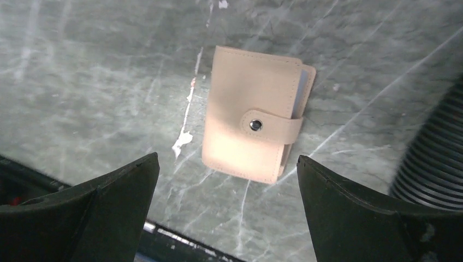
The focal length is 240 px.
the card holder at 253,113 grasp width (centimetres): 7.8
